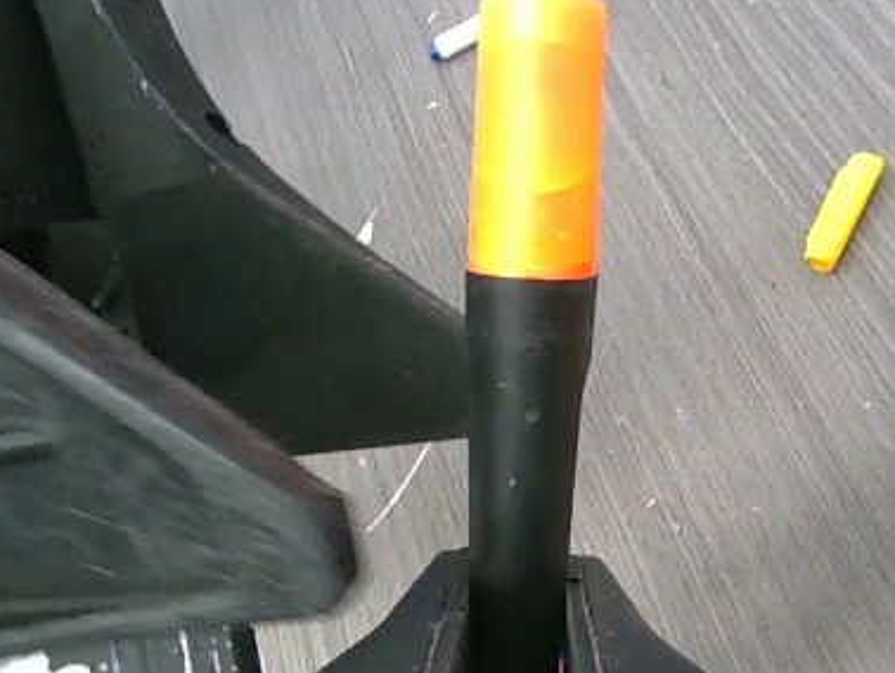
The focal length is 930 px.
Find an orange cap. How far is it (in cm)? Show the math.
Pixel: (541, 48)
Edges: (473, 130), (599, 135)
Apparent span = sqrt((599 - 473)^2 + (135 - 130)^2) = 126 px
Physical span ≈ 1.5 cm
Distance from the camera = focal length * physical span / apparent span = 930 * 1.5 / 126 = 11.1 cm
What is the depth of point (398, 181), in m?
0.429
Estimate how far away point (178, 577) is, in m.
0.102
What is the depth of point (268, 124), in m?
0.487
